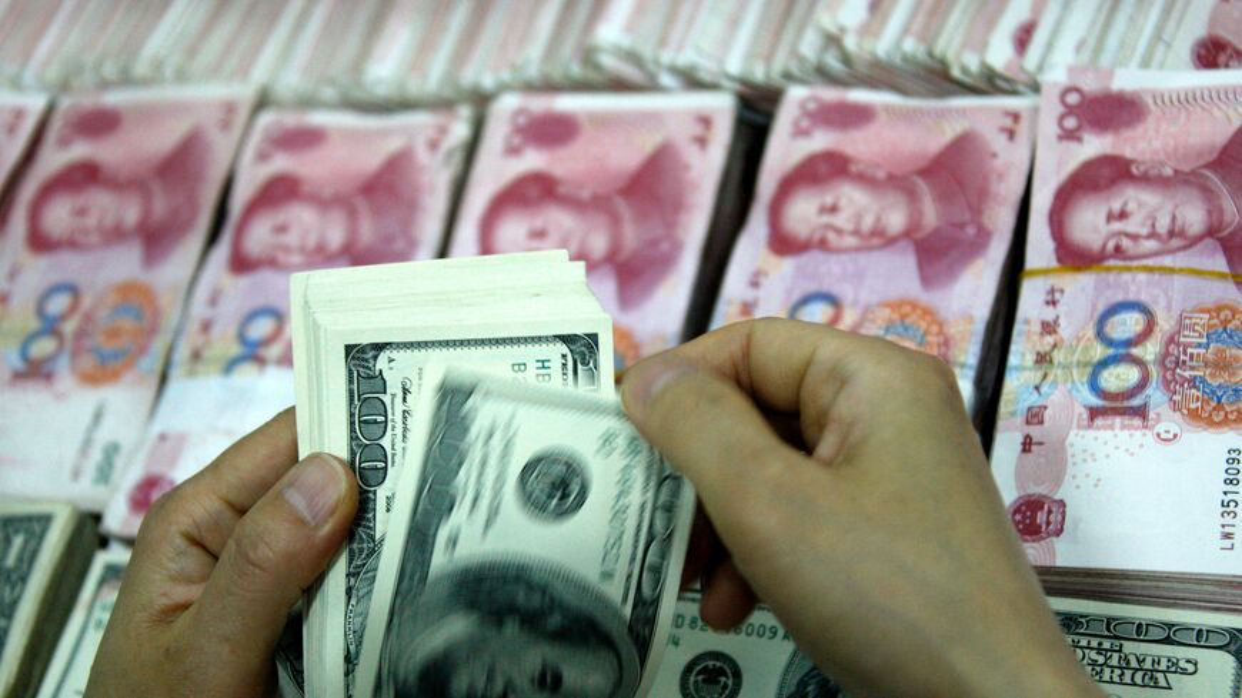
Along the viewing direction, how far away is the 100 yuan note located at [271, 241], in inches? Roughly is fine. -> 20 in
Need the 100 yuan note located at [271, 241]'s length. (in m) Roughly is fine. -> 0.14 m
